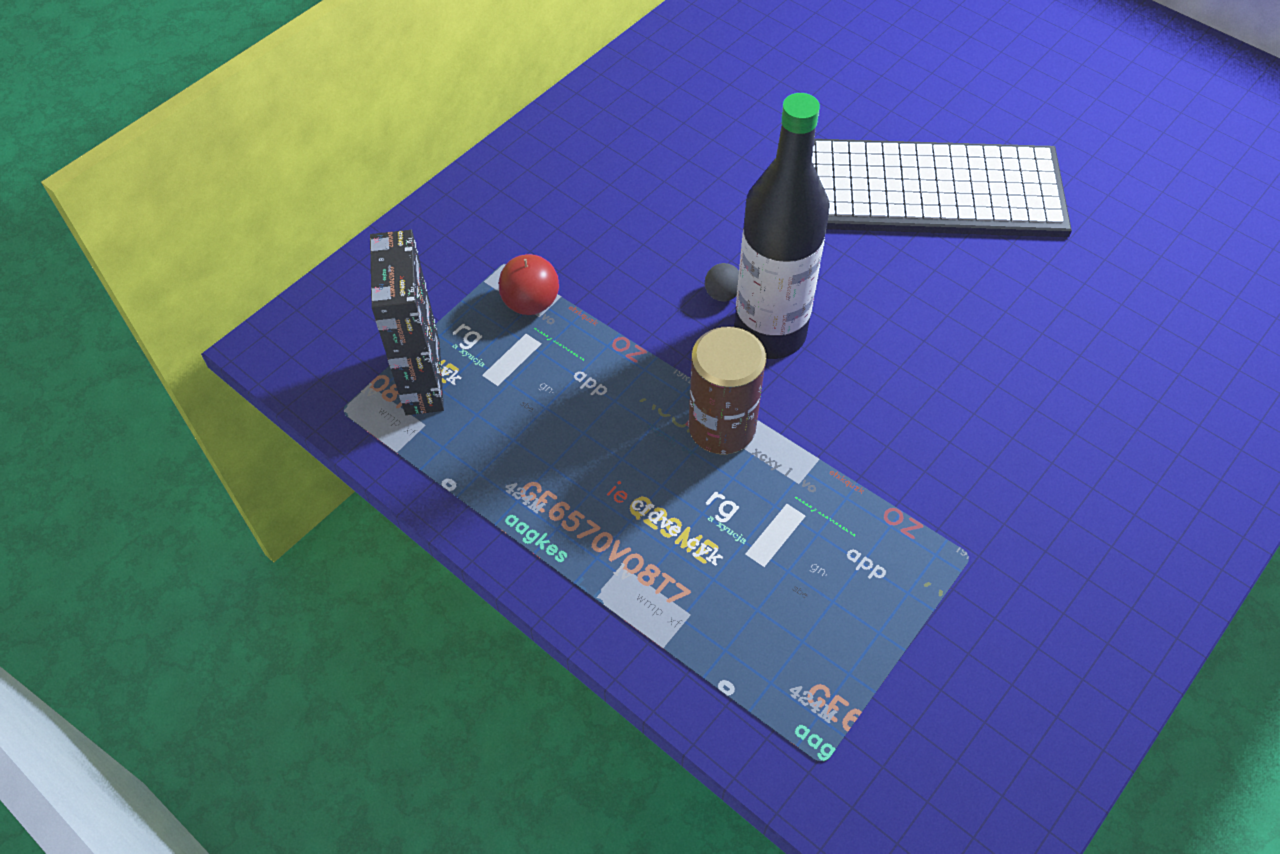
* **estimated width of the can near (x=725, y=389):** 6.3 cm
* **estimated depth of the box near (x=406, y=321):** 105.1 cm
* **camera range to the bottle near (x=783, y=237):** 105.6 cm
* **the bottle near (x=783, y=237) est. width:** 7.4 cm
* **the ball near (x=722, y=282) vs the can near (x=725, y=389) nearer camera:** The can
